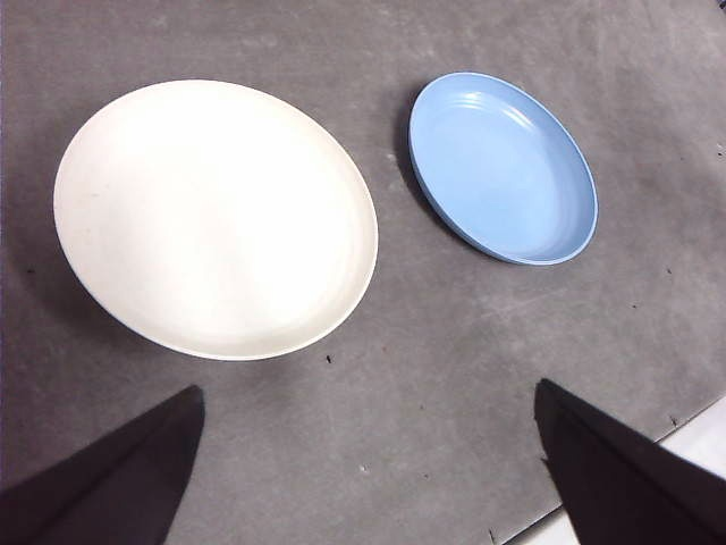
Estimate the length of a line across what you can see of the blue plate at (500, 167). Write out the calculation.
Actual size ≈ 19.9 cm
Opposite edges: (422, 91), (581, 250)
Size in pixels = √((581 - 422)² + (250 - 91)²) = 225 px
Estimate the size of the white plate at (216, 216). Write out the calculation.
Actual size ≈ 19.7 cm
Opposite edges: (69, 146), (363, 293)
Size in pixels = √((363 - 69)² + (293 - 146)²) = 329 px
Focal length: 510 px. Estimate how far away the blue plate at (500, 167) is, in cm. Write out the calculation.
Depth = focal length · actual size / size in pixels = 510 · 19.9 / 225 = 45.1 cm
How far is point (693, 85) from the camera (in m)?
0.736
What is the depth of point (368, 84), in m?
0.465
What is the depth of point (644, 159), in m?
0.605
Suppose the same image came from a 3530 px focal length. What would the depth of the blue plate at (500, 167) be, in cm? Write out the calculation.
Depth = focal length · actual size / size in pixels = 3530 · 19.9 / 225 = 312.2 cm
